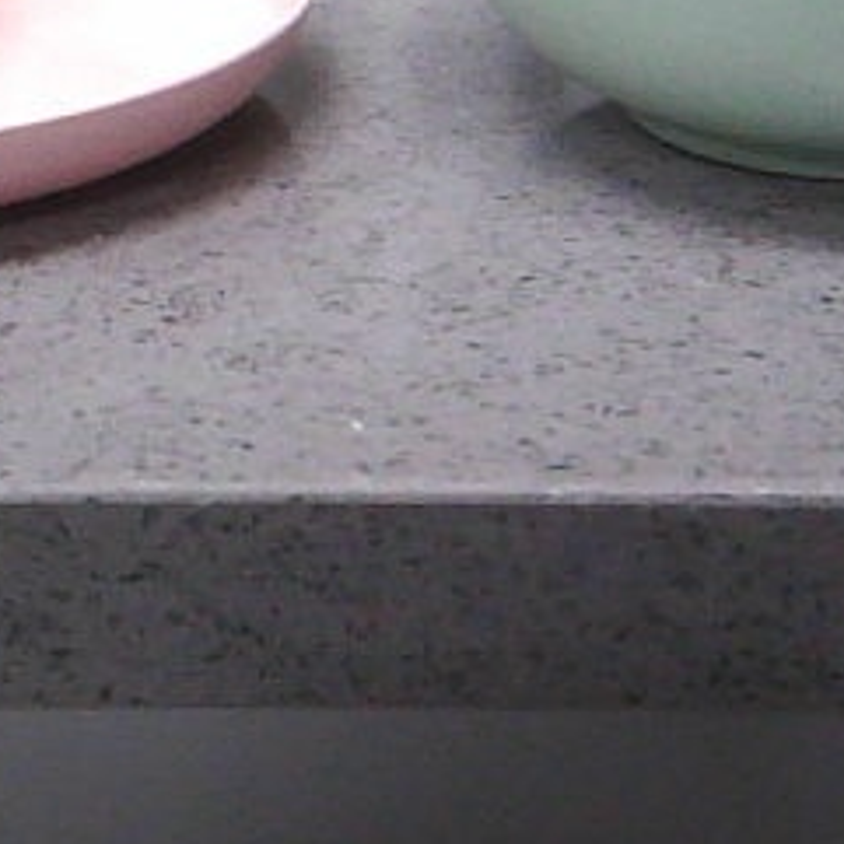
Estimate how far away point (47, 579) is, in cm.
25.6
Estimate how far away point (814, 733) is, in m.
0.293
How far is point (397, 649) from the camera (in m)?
0.261
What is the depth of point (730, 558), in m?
0.254
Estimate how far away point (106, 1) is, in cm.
45.5
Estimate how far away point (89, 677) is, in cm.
26.3
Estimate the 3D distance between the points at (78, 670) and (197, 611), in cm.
2.1
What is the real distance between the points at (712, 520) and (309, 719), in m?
0.083
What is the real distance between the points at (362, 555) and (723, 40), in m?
0.115
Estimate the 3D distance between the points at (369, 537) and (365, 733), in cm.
5.5
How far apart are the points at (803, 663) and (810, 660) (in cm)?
0.1
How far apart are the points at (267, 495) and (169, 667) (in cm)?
3.3
